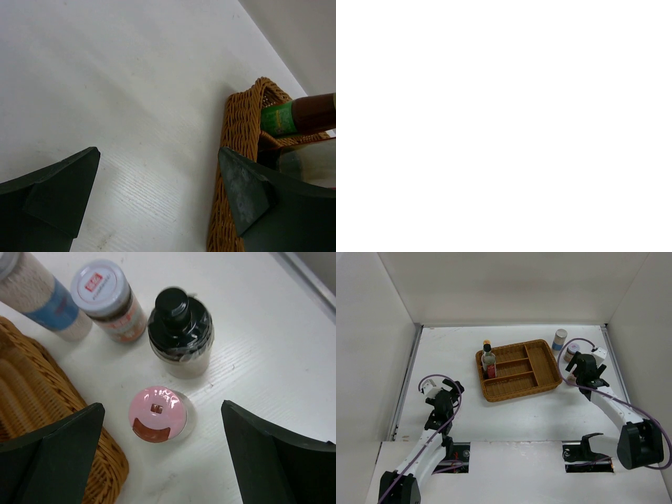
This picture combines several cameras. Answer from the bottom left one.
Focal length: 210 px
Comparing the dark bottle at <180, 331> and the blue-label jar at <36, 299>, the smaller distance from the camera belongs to the dark bottle.
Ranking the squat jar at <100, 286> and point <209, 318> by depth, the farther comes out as the squat jar at <100, 286>.
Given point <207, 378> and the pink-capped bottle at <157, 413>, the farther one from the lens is point <207, 378>.
